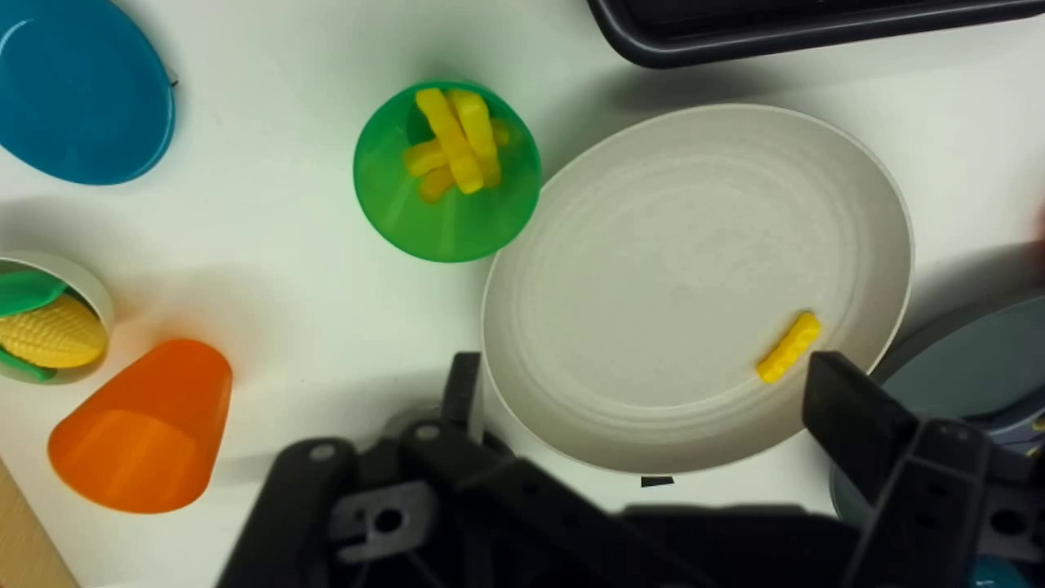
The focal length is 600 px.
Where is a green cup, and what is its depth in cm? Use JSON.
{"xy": [445, 229], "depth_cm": 28.6}
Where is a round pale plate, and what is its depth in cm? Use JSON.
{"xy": [669, 261], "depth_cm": 35.9}
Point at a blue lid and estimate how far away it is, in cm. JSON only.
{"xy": [82, 89], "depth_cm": 28.8}
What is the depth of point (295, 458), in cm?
10.5
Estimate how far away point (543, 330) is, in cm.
37.7
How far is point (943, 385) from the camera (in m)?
0.425
